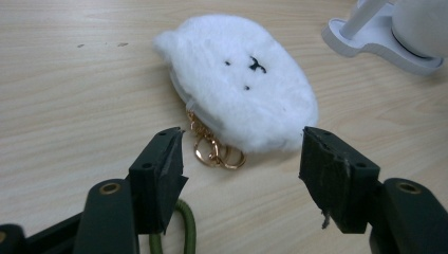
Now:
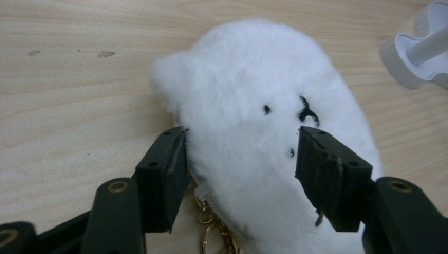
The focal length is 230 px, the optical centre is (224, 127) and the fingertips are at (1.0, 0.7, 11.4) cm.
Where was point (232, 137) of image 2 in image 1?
[204, 71]
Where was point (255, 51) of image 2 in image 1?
[216, 30]
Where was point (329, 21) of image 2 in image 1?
[277, 16]
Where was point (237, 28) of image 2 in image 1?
[202, 17]
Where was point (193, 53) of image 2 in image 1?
[176, 31]
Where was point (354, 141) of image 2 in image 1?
[291, 80]
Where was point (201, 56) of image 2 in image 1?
[181, 32]
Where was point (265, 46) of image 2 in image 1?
[223, 27]
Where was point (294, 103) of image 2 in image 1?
[245, 59]
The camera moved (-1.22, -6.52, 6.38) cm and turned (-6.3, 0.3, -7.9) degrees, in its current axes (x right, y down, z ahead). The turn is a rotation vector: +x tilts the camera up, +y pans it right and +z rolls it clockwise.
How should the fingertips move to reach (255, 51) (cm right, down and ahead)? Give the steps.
In image 1: (216, 30)
Lens distortion: small
With the camera's turn undone = (216, 30) rotated by (6.3, -0.3, 7.9) degrees = (230, -2)
Parallax in y = -2 − 51 = -53 px
Pixels from centre = -2 − 127 = -129 px
Depth = (focal length × move down − pixels from centre × move ahead) / parallax = (230 × (-6.52) − (-129) × 6.38) / (-53) = (-1499.6 − (-823.02)) / (-53) = -676.58 / (-53) = 12.8 cm
Right of the camera = (x − centre x) × depth / focal length = (255 − 224) × 12.8 / 230 = 1.7 cm
Down from the camera = (y − centre y) × depth / focal length = (51 − 127) × 12.8 / 230 = -4.2 cm
From the fingertips = (right, down, depth) − fingertips = (1.7, -4.2, 12.8) − (1.0, 0.7, 11.4) = (0.7, -4.9, 1.4) cm
If I closed now, would that point be between the fingertips? no
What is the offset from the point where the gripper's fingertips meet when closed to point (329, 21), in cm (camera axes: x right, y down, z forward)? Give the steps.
In image 1: (277, 16)
Lens distortion: small
With the camera's turn undone = (277, 16) rotated by (6.3, -0.3, 7.9) degrees = (296, -8)
Parallax in x = 296 − 329 = -33 px
Pixels from centre = 296 − 224 = 72 px
Depth = (focal length × move right − pixels from centre × move ahead) / parallax = (230 × (-1.22) − 72 × 6.38) / (-33) = (-280.6 − 459.36) / (-33) = -739.96 / (-33) = 22.4 cm
Right of the camera = (x − centre x) × depth / focal length = (329 − 224) × 22.4 / 230 = 10.2 cm
Down from the camera = (y − centre y) × depth / focal length = (21 − 127) × 22.4 / 230 = -10.3 cm
From the fingertips = (right, down, depth) − fingertips = (10.2, -10.3, 22.4) − (1.0, 0.7, 11.4) = (9.2, -11.0, 11.0) cm
If I closed now, would that point be between the fingertips? no
